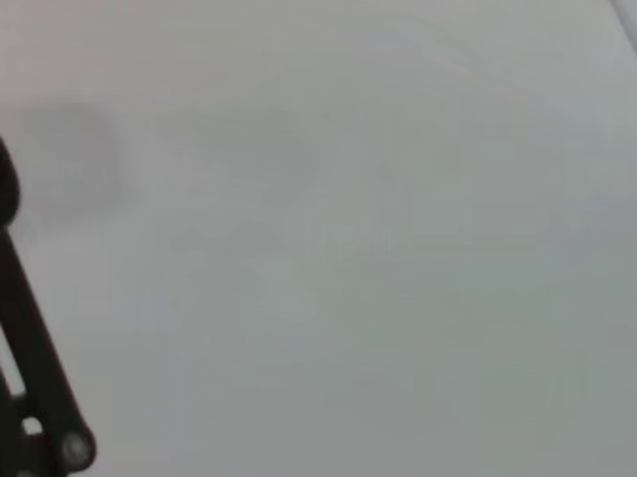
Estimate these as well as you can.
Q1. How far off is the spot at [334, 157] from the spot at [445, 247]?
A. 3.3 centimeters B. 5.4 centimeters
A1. B

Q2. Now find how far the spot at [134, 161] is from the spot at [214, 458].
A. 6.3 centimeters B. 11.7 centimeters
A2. B

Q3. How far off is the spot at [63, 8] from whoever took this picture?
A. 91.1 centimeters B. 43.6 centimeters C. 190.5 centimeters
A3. B

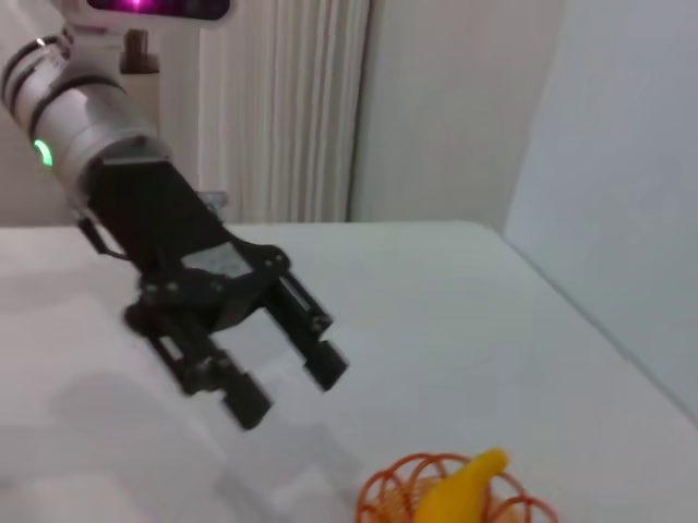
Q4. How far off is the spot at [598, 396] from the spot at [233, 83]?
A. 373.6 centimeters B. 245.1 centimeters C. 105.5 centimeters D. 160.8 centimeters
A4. D

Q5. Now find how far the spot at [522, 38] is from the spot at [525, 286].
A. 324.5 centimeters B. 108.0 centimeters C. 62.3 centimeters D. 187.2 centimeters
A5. C

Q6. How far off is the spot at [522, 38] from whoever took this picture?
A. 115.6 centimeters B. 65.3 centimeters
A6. A

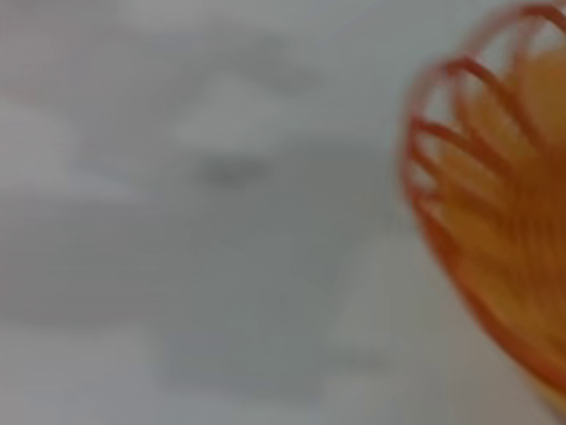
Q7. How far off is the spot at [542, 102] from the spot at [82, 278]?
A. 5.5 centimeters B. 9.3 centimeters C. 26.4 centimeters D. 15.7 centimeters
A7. D

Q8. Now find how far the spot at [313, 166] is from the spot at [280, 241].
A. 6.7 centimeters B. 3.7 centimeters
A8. B

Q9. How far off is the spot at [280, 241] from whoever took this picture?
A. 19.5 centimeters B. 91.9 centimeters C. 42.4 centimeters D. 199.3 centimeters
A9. C

